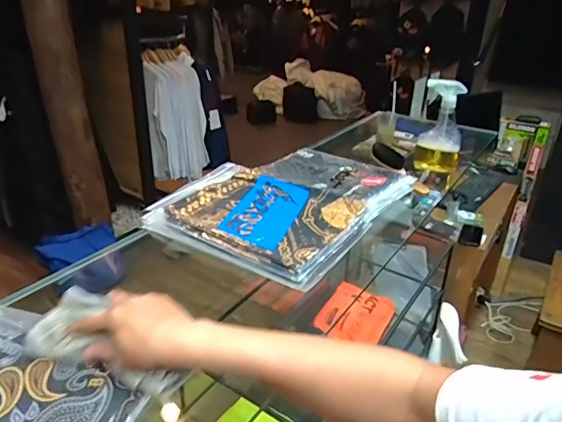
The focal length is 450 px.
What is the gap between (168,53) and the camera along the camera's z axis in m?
2.749

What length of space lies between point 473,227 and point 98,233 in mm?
1974

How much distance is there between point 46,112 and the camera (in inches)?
90.13

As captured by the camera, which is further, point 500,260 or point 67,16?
point 500,260

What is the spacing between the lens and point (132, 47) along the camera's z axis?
2450 millimetres

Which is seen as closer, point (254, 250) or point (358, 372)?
point (358, 372)

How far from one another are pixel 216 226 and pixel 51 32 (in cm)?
187.5

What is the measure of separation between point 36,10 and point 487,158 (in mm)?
2218

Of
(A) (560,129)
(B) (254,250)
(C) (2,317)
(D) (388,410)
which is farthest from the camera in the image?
(A) (560,129)

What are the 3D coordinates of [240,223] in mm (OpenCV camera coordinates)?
(-71, 22, 797)

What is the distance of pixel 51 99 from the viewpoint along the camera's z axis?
7.459 feet

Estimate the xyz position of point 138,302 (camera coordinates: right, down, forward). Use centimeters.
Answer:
(-16.6, 10.7, 52.6)

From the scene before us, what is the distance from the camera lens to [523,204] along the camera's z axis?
2127 mm

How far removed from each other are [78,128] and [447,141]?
2.028m

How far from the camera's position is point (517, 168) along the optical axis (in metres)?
2.119

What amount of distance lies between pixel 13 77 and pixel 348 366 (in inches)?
92.00

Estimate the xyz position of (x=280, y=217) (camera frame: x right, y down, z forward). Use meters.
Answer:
(-0.002, 0.013, 0.812)

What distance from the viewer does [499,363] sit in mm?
2094

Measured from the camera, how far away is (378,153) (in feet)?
3.610

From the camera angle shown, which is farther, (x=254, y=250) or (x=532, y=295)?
(x=532, y=295)

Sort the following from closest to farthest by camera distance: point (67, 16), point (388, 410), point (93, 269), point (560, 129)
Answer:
point (388, 410), point (67, 16), point (560, 129), point (93, 269)

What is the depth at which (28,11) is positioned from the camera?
6.613ft

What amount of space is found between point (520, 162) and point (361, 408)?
200.7 centimetres
